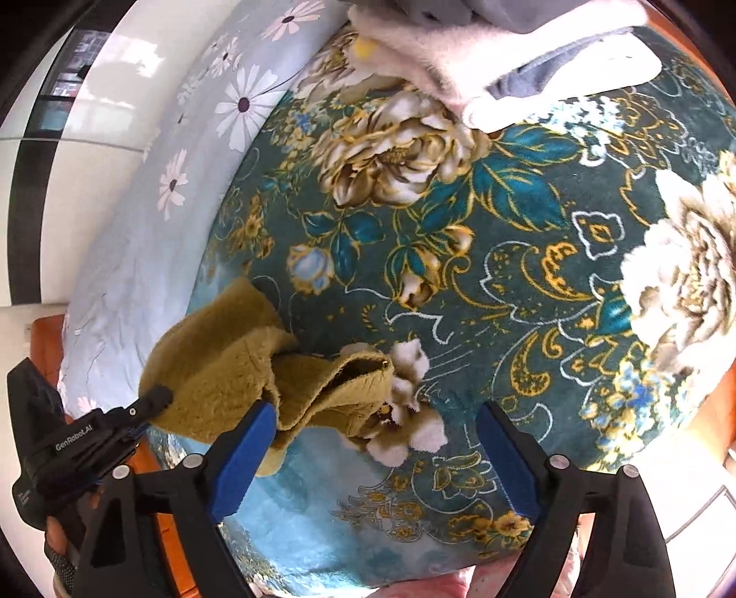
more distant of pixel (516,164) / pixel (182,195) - Pixel (182,195).
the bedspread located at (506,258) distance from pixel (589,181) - 123 millimeters.
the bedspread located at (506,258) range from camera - 238 millimeters.
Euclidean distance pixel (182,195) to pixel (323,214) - 346 millimeters.
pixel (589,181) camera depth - 186 millimeters.
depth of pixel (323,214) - 339 millimeters.
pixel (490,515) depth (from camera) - 252 millimeters.
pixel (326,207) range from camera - 335 millimeters.
